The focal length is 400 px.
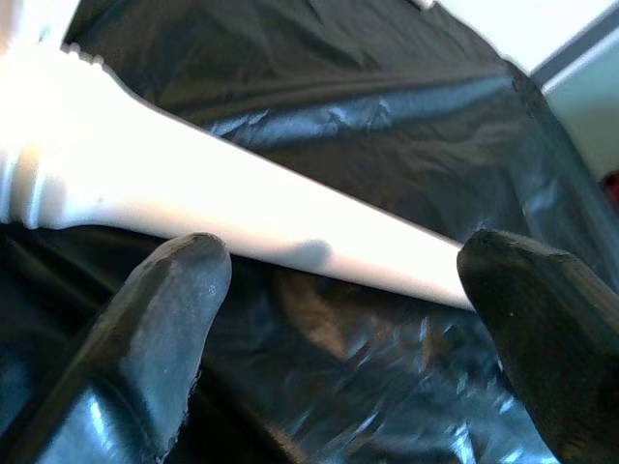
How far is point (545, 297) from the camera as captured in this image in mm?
70

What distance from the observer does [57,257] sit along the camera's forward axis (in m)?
0.11

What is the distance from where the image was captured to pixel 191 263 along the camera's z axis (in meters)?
0.08

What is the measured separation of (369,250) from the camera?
0.15m

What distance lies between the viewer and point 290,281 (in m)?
0.16

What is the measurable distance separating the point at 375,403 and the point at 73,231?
0.12m

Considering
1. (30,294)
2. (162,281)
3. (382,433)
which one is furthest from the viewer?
(382,433)

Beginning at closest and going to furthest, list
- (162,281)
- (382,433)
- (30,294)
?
(162,281), (30,294), (382,433)

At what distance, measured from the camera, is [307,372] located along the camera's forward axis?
0.458 feet

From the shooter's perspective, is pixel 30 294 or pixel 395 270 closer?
pixel 30 294

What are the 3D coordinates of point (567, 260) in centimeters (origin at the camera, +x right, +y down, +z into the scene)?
(4.6, 0.6, 7.1)

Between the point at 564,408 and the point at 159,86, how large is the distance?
0.17m

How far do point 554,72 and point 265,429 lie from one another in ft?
3.45

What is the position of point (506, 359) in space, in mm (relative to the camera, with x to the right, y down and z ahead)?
(40, 27, 82)

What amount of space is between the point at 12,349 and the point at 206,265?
0.06 meters

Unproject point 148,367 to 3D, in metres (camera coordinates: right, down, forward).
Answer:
(-0.026, 0.022, 0.061)

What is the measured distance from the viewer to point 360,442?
0.14 metres

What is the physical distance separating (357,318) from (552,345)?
0.10 meters

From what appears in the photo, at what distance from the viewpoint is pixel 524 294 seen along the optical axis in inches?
2.98

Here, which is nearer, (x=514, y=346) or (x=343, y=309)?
(x=514, y=346)

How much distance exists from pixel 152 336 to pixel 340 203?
9.7cm

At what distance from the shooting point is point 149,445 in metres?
0.06

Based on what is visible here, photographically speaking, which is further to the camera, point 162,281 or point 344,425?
point 344,425
